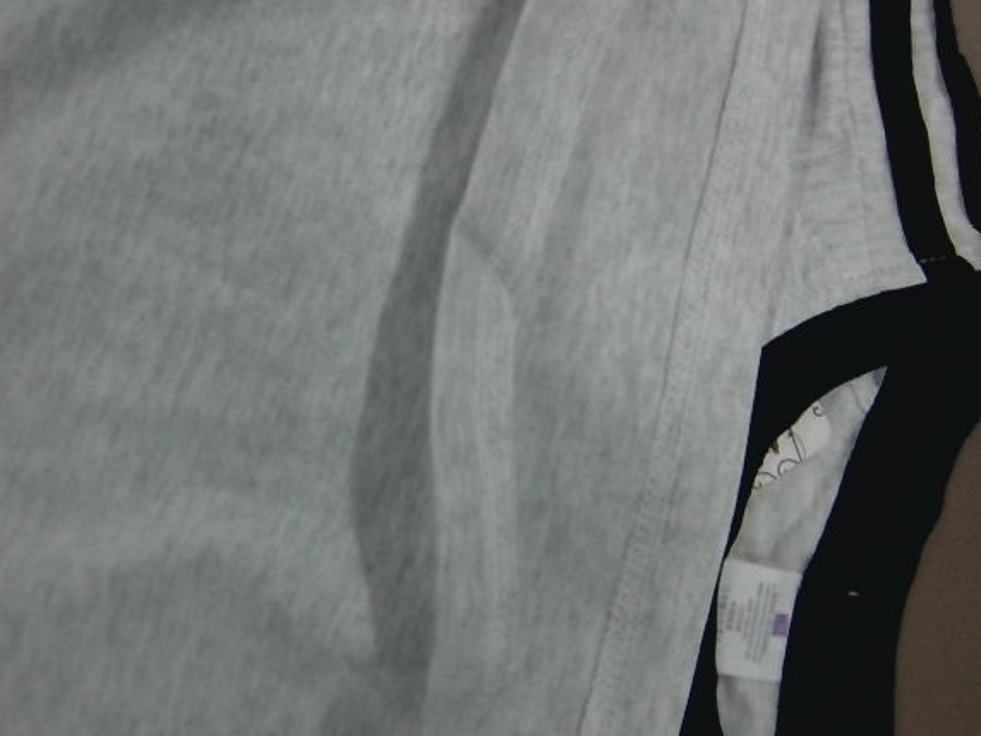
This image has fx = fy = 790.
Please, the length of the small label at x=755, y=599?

2.6 centimeters.

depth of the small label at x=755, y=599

Close to 18.6 centimeters.

